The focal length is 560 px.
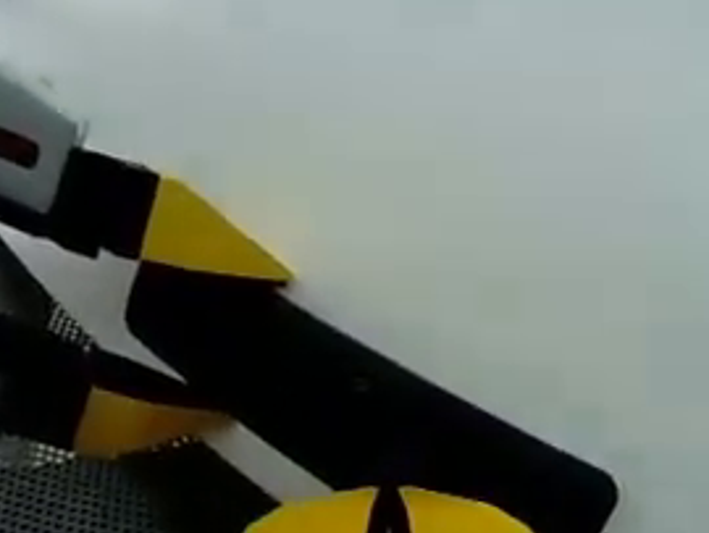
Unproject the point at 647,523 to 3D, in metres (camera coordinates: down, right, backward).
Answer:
(0.065, 0.071, -0.113)

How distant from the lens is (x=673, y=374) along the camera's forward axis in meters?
0.12

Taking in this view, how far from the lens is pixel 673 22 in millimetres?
123

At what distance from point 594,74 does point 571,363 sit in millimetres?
76

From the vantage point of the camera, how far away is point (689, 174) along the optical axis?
0.12m

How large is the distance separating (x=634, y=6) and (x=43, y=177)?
0.509 feet

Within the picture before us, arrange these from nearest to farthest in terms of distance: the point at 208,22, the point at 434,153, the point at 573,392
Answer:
the point at 573,392, the point at 434,153, the point at 208,22

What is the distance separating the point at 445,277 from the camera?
0.14 meters

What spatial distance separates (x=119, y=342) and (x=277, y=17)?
0.417 ft

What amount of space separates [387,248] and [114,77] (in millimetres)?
150

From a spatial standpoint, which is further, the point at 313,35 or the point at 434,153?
the point at 313,35

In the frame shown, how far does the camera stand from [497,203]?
0.459 ft

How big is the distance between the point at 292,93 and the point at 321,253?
54 mm

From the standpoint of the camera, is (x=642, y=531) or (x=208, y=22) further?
(x=208, y=22)

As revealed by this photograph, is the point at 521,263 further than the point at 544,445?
Yes

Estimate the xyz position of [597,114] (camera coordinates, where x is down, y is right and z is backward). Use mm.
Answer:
(-39, 63, -131)

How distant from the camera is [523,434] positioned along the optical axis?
0.374 ft

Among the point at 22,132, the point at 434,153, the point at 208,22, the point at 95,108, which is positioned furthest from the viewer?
the point at 95,108

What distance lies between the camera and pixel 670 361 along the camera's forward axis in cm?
11.7

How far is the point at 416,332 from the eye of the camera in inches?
5.72

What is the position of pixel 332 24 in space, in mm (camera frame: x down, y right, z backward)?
(-79, -8, -169)

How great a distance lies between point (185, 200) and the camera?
12.6 cm

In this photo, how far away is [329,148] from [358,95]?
0.72 inches
